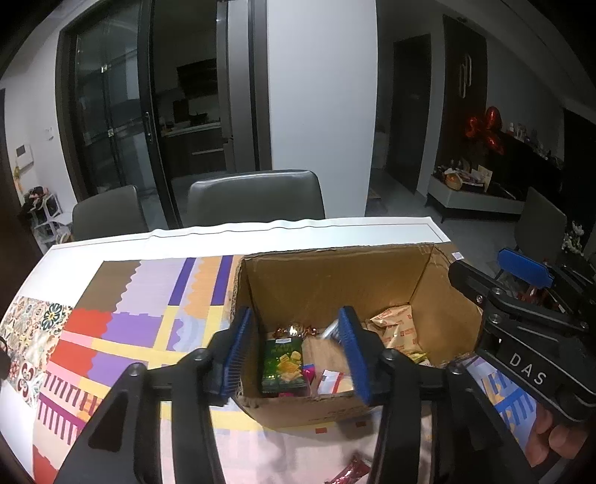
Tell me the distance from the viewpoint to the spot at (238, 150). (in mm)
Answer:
1345 millimeters
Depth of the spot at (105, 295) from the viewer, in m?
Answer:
0.376 meters
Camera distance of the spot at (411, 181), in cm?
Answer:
260.1 centimeters
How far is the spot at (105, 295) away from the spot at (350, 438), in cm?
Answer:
53.5 centimeters
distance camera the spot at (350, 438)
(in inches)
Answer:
7.9 inches
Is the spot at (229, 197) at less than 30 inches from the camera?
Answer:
Yep
